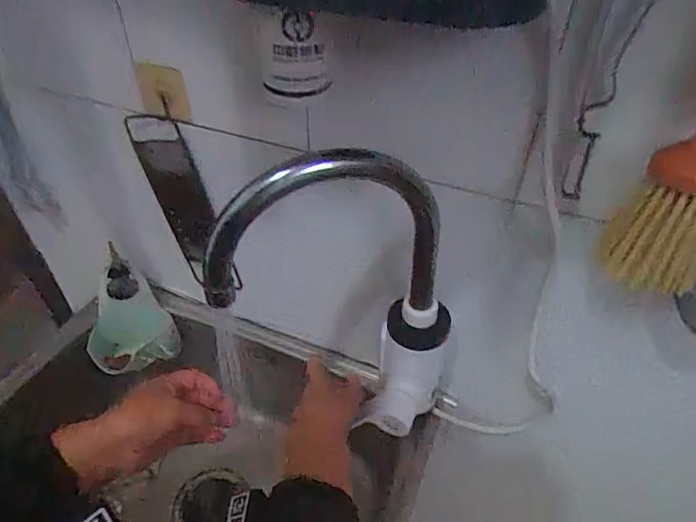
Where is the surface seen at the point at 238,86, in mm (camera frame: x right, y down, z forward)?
(-100, -159, 441)

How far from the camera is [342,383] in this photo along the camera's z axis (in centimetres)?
68.4

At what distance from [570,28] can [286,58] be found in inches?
7.72

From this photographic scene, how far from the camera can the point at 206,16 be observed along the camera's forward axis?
1.310 ft

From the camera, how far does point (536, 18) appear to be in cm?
27.9

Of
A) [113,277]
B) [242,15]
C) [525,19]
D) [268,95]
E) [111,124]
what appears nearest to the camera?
[525,19]

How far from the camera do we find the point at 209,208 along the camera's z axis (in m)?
0.618

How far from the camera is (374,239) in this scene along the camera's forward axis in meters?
0.507

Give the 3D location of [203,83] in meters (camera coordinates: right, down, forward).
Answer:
(-0.145, -0.178, 0.483)

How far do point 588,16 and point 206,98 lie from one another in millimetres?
355

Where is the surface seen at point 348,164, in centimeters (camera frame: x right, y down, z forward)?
(0.0, -6.7, 33.6)

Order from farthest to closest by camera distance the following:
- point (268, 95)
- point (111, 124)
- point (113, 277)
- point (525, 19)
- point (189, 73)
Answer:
point (113, 277) > point (111, 124) > point (189, 73) > point (268, 95) > point (525, 19)

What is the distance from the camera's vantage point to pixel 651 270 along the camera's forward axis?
13.49 inches

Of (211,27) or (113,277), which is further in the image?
(113,277)

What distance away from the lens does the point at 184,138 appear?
561mm

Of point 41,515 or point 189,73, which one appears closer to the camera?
point 41,515

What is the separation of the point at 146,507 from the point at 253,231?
43.1 cm

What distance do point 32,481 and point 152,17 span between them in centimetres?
42.8

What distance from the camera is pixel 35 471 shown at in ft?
1.254

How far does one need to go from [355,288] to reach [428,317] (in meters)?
0.146

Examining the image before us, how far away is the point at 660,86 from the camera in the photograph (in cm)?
32.0

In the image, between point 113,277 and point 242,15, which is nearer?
point 242,15

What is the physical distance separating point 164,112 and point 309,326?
32.9cm
